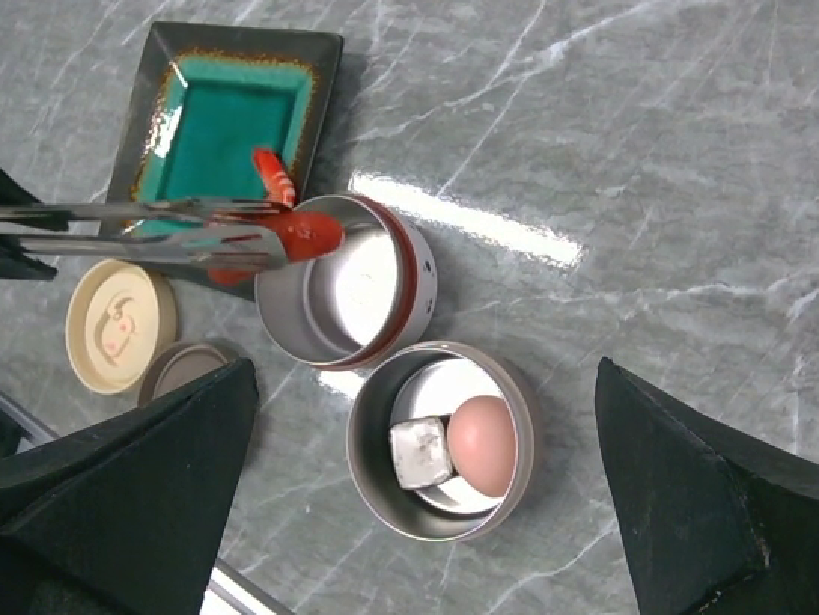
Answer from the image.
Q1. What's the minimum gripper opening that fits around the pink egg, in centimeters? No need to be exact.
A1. 4 cm

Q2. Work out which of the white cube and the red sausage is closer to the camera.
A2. the red sausage

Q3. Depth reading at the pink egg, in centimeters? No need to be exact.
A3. 34 cm

